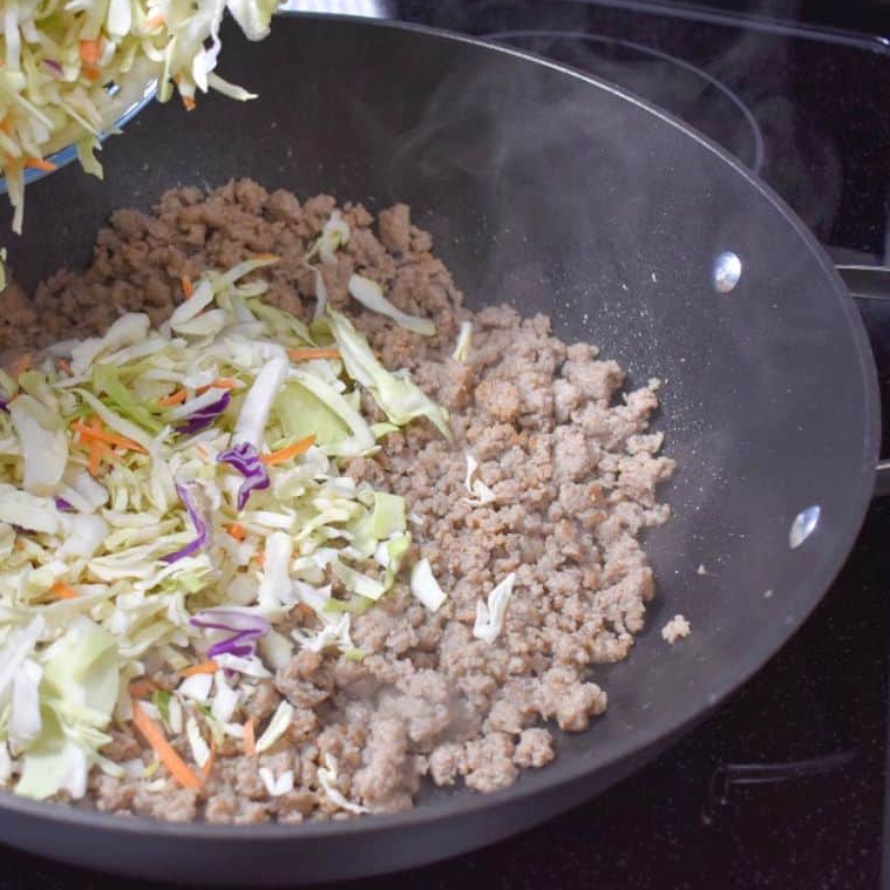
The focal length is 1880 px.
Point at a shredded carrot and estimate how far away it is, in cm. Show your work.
Pixel: (163, 749)
Opposite edges: (134, 706), (195, 788)
Size in the image = √((195 - 134)² + (788 - 706)²) = 102 px
True size ≈ 2.9 cm
Depth = focal length · true size / size in the image = 1880 · 2.9 / 102 = 53.5 cm
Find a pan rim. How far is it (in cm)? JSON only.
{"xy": [442, 809], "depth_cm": 45.7}
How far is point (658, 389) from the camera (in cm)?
63.5
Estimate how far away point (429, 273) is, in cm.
67.6
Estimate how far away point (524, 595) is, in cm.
59.1
